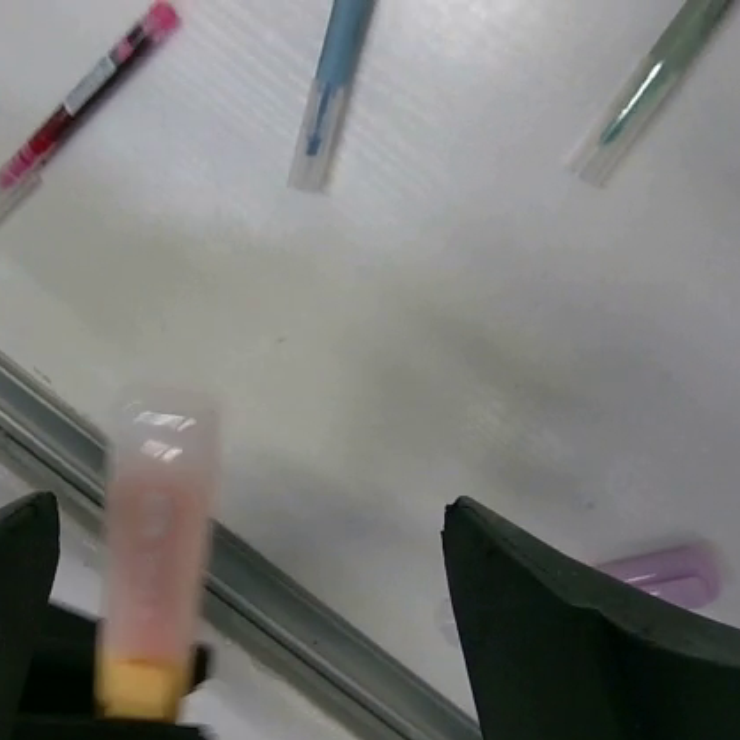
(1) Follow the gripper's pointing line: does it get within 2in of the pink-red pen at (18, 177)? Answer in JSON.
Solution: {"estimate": false}
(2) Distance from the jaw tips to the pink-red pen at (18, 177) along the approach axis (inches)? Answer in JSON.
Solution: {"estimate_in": 8.1}
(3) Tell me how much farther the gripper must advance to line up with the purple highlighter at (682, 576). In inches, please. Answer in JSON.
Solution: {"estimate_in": 1.9}
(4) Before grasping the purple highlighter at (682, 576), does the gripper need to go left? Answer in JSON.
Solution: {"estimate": false}
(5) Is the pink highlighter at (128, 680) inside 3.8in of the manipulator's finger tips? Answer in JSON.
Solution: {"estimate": true}
